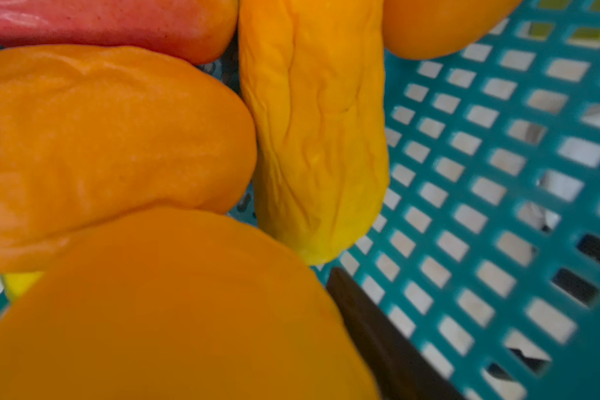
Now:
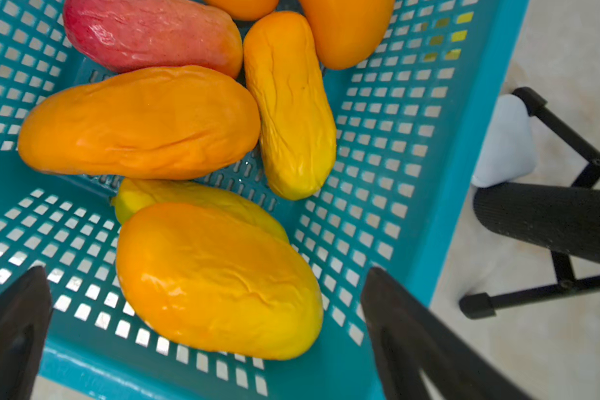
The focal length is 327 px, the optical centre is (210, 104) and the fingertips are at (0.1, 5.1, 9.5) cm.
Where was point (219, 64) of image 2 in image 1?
[188, 37]
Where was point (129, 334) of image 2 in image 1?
out of view
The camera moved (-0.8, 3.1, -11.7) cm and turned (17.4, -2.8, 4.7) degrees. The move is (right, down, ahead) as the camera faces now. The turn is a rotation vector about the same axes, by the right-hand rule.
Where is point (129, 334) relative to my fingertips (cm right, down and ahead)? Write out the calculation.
Same point in image 1: out of view, so can't triangulate
Depth ~ 15.5 cm
Right of the camera ~ -3.8 cm
Down from the camera ~ 10.2 cm
From the fingertips = (right, down, depth) - fingertips = (-3.8, 10.2, 15.5) - (0.1, 5.1, 9.5) = (-3.9, 5.1, 6.0) cm
Is that point where the fingertips would close? no
